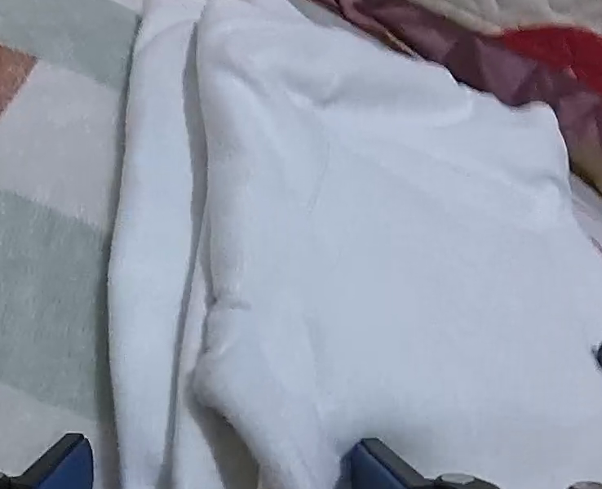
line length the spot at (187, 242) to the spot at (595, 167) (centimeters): 41.1
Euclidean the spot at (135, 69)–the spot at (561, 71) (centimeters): 31.9
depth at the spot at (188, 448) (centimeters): 13.1
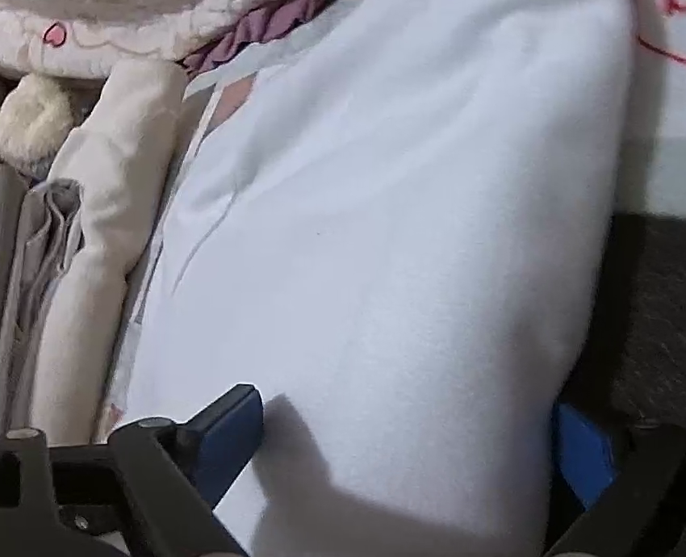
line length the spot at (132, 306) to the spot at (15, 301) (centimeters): 9.4
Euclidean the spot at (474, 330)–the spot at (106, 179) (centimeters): 39.8
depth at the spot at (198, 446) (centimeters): 9.9
